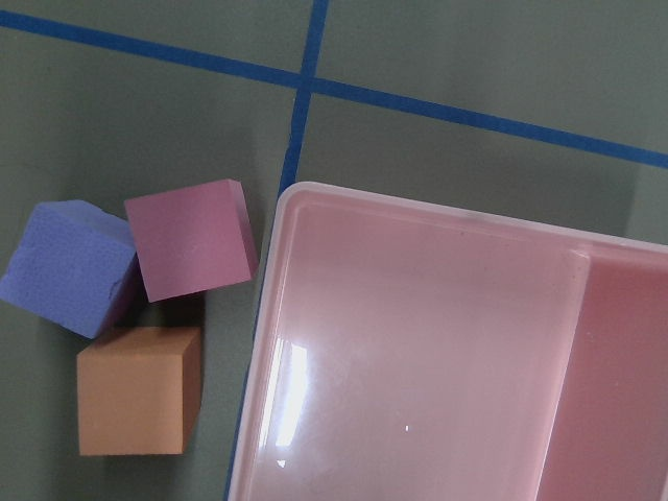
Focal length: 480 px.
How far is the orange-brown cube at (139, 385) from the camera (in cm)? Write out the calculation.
Real size ≈ 7.9 cm
Opposite edges: (139, 328), (139, 453)
Size in pixels = 453 - 328 = 125 px
Depth = focal length · real size / size in pixels = 480 · 7.9 / 125 = 30.3 cm
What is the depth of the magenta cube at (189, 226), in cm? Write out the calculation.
Real size ≈ 5.8 cm
Opposite edges: (182, 189), (203, 290)
Size in pixels = √((203 - 182)² + (290 - 189)²) = 103 px
Depth = focal length · real size / size in pixels = 480 · 5.8 / 103 = 27.0 cm
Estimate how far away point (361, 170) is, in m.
0.335
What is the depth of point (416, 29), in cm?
32.7
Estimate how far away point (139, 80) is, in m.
0.315
